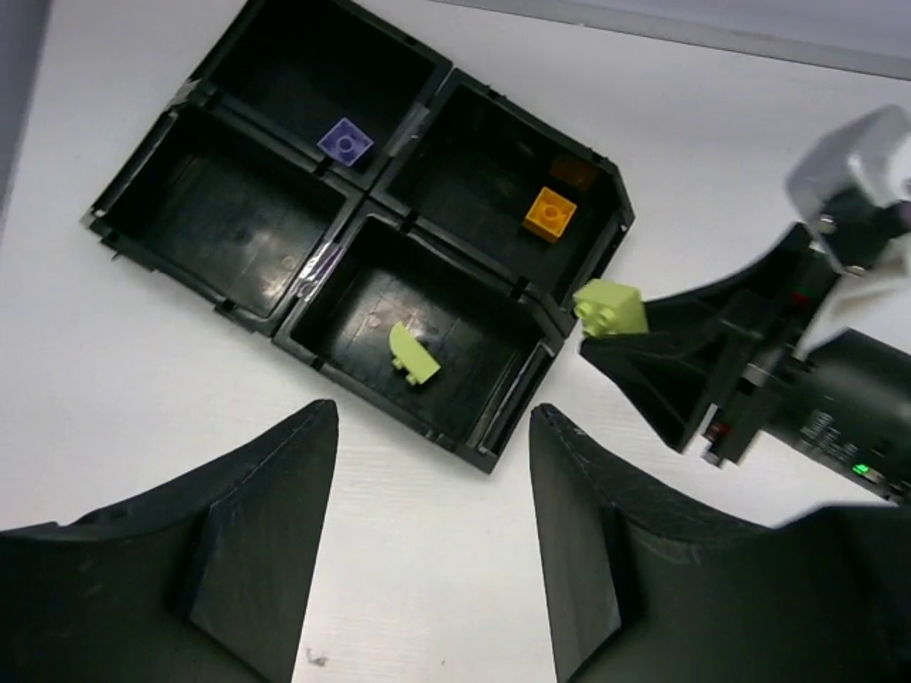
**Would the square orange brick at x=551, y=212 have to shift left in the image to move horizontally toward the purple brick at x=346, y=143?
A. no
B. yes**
B

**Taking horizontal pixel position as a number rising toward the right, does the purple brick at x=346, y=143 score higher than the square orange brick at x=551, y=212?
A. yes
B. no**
B

